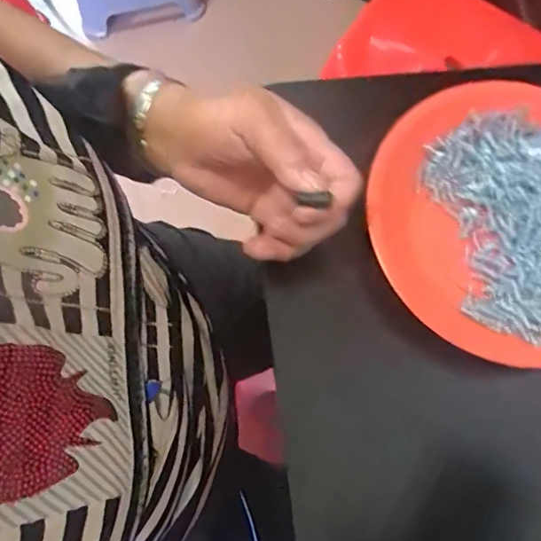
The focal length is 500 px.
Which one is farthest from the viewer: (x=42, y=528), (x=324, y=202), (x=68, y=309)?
(x=324, y=202)

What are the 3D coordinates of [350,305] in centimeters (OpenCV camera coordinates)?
(6.4, 3.0, 39.7)

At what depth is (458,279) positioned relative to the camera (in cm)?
33.8

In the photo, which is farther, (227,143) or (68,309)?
(227,143)

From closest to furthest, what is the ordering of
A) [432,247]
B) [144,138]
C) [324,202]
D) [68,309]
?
[68,309], [324,202], [144,138], [432,247]

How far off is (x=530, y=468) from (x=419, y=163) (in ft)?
0.783

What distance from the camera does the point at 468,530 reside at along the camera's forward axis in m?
0.350

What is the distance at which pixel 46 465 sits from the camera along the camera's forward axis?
0.633 ft

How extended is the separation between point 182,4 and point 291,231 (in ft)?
3.944

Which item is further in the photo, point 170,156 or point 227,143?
point 170,156

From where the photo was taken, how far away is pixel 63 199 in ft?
0.762

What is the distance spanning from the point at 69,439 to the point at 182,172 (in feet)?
0.578

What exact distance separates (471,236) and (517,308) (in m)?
0.059

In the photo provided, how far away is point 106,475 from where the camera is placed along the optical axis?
0.691 ft

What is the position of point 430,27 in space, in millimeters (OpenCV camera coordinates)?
(263, -394, 855)

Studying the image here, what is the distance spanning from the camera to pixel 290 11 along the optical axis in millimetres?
1439

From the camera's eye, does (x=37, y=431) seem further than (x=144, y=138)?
No

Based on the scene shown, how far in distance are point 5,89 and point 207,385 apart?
0.759ft

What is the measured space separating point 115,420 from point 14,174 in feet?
0.383

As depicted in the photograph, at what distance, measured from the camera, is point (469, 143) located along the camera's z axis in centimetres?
35.9

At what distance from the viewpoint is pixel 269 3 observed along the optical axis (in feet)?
4.778

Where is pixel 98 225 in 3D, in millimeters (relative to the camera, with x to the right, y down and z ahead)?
(-84, -21, 244)

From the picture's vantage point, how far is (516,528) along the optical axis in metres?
0.341
